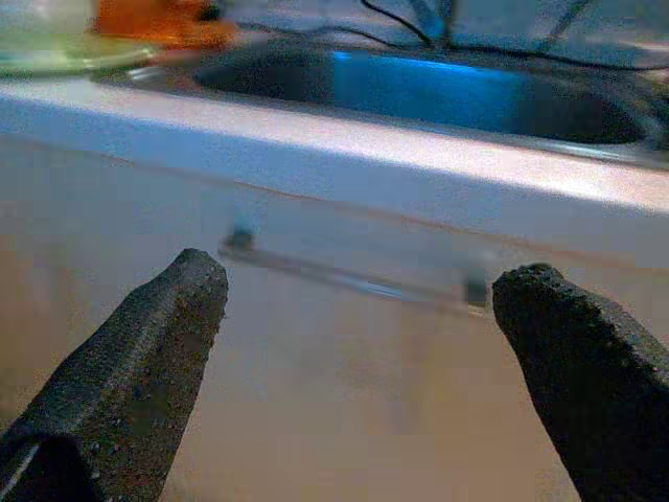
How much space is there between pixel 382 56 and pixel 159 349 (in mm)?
648

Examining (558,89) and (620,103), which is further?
(558,89)

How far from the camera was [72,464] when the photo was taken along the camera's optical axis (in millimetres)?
52

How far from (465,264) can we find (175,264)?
20.9 centimetres

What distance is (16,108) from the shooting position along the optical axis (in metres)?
0.321

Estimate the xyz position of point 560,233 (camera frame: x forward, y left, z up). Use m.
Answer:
(0.231, -0.126, 0.008)

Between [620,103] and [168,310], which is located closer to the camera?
[168,310]

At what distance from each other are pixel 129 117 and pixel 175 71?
167 millimetres

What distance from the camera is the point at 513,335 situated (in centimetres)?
9.6

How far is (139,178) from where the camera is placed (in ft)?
1.037

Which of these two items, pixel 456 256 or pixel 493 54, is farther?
pixel 493 54

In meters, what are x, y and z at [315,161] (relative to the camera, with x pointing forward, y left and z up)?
(0.256, 0.011, 0.052)

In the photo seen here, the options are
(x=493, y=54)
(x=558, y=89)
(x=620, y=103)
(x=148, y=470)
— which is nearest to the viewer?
(x=148, y=470)

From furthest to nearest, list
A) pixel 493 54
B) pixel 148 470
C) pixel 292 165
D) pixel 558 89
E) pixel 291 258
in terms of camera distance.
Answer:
pixel 493 54 > pixel 558 89 > pixel 291 258 > pixel 292 165 > pixel 148 470

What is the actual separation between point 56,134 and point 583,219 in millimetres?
364

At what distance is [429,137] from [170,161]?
0.585ft

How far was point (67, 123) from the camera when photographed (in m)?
0.311

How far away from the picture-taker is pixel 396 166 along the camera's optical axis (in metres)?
0.242

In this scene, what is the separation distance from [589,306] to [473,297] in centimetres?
20.5

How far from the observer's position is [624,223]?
217 millimetres

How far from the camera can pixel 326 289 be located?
314 mm

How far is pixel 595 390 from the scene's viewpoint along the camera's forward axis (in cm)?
6.9

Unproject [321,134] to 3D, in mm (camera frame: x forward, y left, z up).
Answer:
(275, 8, 74)
